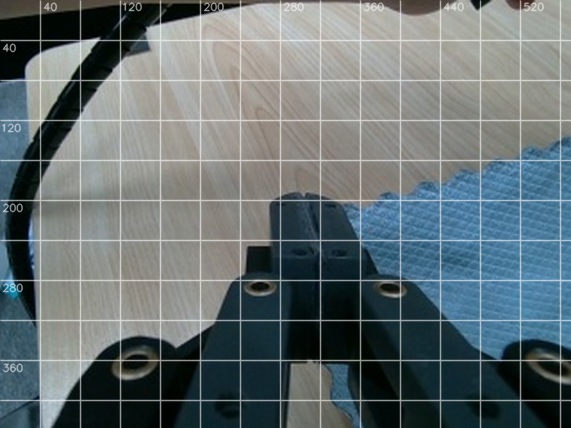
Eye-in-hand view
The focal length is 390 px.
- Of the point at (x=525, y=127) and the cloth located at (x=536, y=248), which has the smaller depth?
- the cloth located at (x=536, y=248)
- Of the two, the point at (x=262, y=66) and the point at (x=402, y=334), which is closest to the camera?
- the point at (x=402, y=334)
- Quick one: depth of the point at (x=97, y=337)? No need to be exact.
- 16 centimeters
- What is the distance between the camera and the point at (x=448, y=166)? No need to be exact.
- 22 centimeters
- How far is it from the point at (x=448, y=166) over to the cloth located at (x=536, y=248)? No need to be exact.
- 6 centimeters
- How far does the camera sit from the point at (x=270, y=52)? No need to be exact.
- 29 centimeters
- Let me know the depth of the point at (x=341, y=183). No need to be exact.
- 21 centimeters
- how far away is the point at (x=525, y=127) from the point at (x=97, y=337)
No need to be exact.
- 26 centimeters
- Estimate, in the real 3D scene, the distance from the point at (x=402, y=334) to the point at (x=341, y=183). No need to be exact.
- 15 centimeters
